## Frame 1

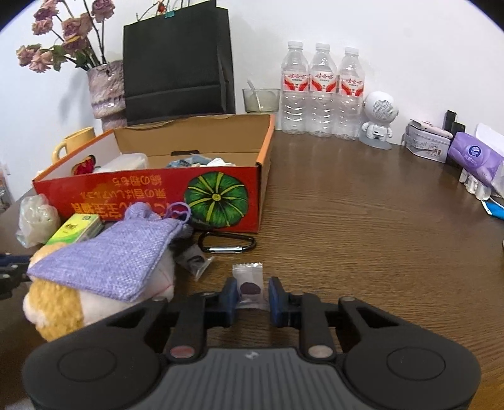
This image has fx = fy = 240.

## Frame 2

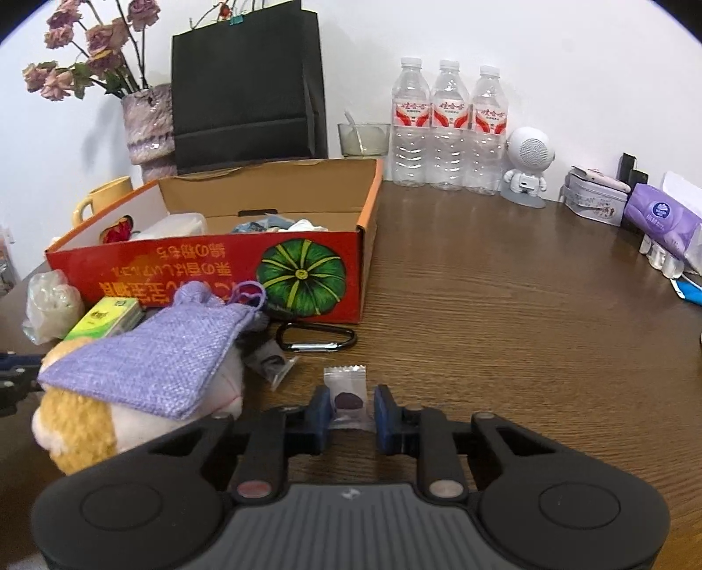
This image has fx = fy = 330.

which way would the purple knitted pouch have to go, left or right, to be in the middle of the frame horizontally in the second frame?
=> right
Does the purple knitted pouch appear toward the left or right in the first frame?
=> left
